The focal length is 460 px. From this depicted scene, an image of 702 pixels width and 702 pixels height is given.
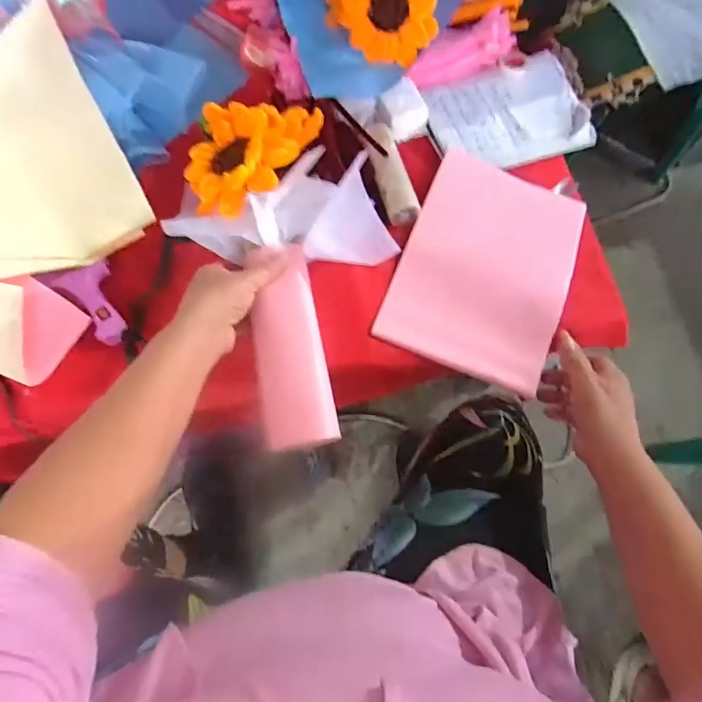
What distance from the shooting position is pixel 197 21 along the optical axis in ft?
2.05

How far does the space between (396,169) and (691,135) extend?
2.987ft

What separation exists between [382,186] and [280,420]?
0.29 metres

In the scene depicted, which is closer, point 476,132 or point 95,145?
point 95,145

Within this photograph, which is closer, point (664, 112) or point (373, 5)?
point (373, 5)

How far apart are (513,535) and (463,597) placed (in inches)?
3.31

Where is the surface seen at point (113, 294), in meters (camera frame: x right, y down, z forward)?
(-0.249, -0.060, 0.481)

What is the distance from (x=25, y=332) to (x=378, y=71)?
49.0 cm

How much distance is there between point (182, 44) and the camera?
24.55 inches

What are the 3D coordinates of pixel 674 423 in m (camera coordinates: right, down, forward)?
(0.792, 0.177, 1.120)

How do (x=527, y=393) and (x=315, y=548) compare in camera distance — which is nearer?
(x=527, y=393)

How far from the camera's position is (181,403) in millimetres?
329

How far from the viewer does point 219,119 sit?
449mm

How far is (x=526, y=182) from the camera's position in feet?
1.83

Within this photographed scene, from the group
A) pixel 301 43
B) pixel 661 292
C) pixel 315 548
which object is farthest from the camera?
pixel 661 292

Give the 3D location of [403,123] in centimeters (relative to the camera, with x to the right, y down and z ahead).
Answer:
(6.3, -27.4, 55.3)

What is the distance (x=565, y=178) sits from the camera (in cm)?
55.7

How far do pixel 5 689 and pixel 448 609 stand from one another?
28.0 centimetres

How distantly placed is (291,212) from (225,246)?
0.07 meters

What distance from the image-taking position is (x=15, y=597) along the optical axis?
21.8 cm

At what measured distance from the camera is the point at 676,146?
103.6 cm

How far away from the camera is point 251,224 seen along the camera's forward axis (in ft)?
1.36

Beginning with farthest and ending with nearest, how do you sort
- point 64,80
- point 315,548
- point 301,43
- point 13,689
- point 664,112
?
point 664,112 → point 315,548 → point 301,43 → point 64,80 → point 13,689
